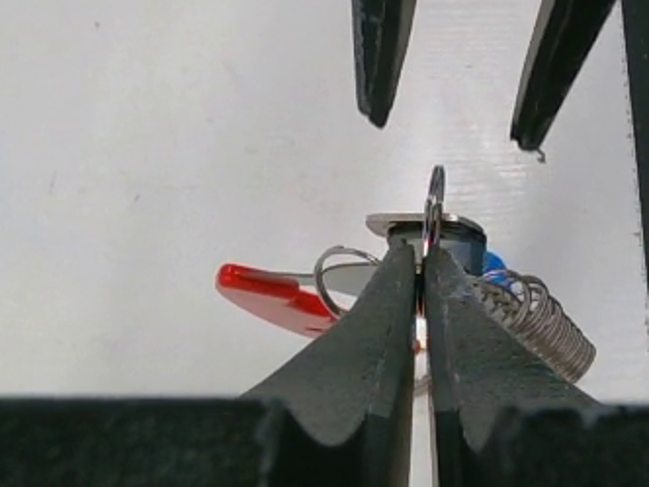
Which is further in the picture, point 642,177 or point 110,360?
point 110,360

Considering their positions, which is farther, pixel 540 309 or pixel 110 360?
pixel 110 360

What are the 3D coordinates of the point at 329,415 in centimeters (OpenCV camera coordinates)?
(0.1, 1.6, 7.4)

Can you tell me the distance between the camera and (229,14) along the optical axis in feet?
1.247

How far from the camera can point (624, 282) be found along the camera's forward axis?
0.305 metres

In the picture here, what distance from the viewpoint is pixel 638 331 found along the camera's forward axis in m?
0.299

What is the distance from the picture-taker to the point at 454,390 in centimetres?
8.2

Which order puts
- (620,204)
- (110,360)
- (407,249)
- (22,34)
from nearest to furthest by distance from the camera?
(407,249) → (620,204) → (110,360) → (22,34)

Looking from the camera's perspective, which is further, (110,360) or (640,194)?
(110,360)

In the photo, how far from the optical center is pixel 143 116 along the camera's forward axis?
37.5 centimetres

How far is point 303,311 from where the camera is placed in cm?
20.8

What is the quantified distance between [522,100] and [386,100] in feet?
0.079

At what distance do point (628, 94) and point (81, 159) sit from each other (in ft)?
0.839

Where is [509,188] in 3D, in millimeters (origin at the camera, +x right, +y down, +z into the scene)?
(80, -24, 326)

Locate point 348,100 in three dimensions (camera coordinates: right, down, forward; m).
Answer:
(0.012, -0.066, 0.354)

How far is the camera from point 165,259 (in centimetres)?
35.2

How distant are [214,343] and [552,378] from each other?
0.264 m

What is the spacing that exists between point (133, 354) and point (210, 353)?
0.034m

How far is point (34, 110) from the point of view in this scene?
0.389 metres

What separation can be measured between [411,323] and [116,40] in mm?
324

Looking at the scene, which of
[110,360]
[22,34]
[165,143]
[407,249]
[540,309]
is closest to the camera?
[407,249]

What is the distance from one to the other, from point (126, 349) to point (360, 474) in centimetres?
31.1

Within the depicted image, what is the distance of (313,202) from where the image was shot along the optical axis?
34.4 centimetres
